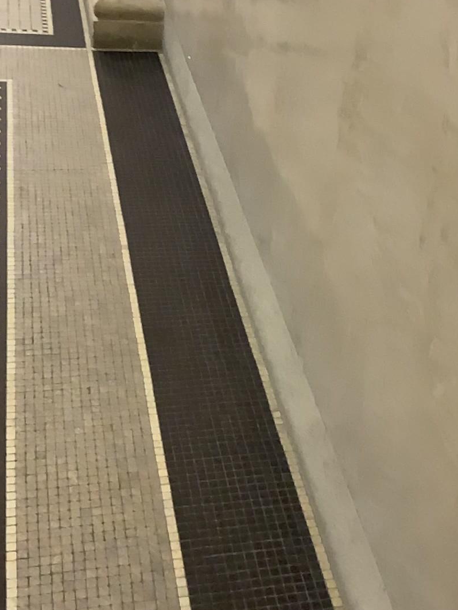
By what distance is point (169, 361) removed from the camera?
7.35 feet

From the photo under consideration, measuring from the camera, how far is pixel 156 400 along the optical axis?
213 cm

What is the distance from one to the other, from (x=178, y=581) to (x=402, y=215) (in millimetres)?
839

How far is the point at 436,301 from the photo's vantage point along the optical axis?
1248 mm

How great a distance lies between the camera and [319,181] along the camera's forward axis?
1710 mm

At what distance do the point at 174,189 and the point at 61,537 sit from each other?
1.31m

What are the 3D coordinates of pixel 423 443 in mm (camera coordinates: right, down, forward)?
(279, 198, 1320)

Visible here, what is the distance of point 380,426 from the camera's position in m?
1.48

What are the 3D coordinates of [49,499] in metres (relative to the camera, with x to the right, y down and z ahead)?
(-0.36, 0.38, 1.89)

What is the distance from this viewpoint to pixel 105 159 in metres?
2.98

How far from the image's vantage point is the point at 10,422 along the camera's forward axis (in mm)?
2044

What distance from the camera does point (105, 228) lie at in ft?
8.73

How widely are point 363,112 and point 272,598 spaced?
91 centimetres

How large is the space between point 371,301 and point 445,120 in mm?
390

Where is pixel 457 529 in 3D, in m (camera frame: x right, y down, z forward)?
(0.30, 0.30, 1.23)

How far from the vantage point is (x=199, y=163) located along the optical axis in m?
2.83
